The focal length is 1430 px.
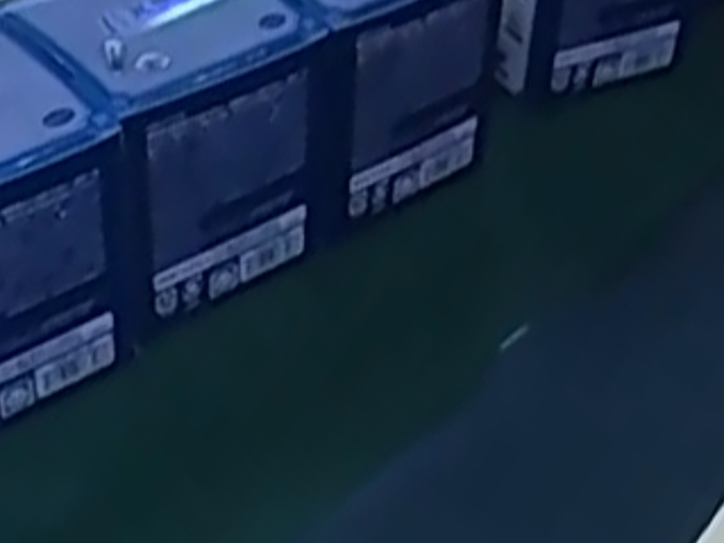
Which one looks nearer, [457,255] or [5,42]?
[5,42]

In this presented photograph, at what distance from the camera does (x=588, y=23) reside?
0.566 m

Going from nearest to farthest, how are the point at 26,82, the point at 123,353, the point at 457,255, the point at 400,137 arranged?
the point at 26,82 < the point at 123,353 < the point at 400,137 < the point at 457,255

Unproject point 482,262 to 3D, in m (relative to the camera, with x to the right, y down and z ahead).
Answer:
(0.049, -0.004, 0.586)

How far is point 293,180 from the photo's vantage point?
479mm

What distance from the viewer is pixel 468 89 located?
0.520m

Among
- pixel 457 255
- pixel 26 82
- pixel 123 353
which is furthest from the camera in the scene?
pixel 457 255

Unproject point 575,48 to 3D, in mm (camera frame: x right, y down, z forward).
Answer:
(85, -88, 570)

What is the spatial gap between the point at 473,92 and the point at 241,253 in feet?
0.356

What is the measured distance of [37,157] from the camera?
1.291 ft

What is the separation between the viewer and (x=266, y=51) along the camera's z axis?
438mm

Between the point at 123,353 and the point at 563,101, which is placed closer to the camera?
the point at 123,353

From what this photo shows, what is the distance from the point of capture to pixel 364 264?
534 millimetres

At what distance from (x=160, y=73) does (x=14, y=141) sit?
0.168 feet

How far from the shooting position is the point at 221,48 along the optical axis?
1.422ft

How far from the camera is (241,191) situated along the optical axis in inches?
18.23

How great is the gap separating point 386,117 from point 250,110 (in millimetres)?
67

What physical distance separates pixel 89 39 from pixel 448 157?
0.506ft

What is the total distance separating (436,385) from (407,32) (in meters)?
0.169

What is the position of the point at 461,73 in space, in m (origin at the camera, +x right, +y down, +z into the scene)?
(0.036, -0.070, 0.511)

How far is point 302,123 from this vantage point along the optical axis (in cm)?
46.2

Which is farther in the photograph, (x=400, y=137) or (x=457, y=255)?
(x=457, y=255)
